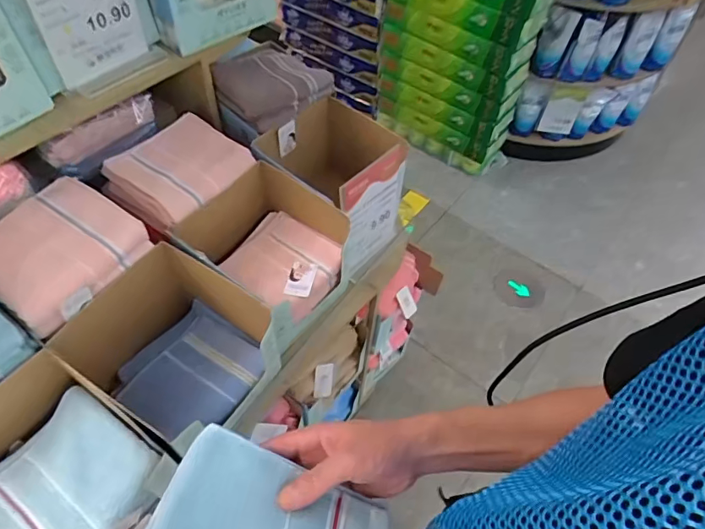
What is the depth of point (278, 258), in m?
0.78
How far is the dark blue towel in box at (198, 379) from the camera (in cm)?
72.3
